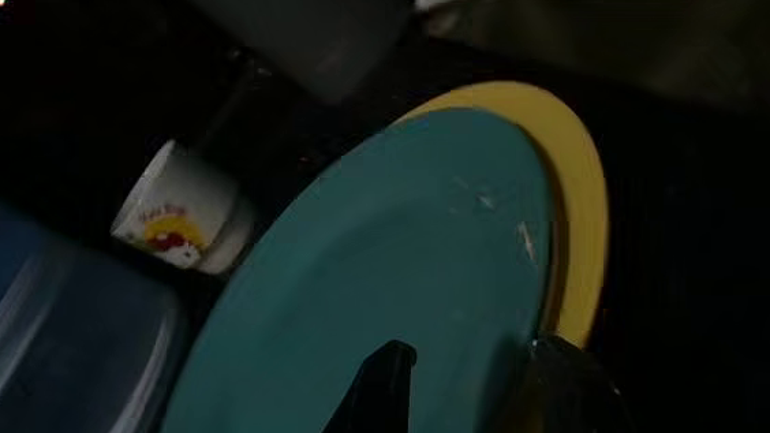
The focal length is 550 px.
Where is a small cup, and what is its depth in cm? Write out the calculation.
Location: (184, 212)
Edges: (162, 259), (217, 173)
Size in pixels = √((217 - 162)² + (259 - 173)²) = 102 px
Actual size ≈ 7.6 cm
Distance from the camera = focal length × actual size / size in pixels = 550 × 7.6 / 102 = 41.0 cm
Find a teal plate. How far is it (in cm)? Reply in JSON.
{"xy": [415, 245], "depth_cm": 22.2}
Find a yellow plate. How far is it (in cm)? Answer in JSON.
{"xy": [557, 133], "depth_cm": 17.1}
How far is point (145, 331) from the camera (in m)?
0.410
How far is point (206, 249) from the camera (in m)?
0.409
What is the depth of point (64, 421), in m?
0.371
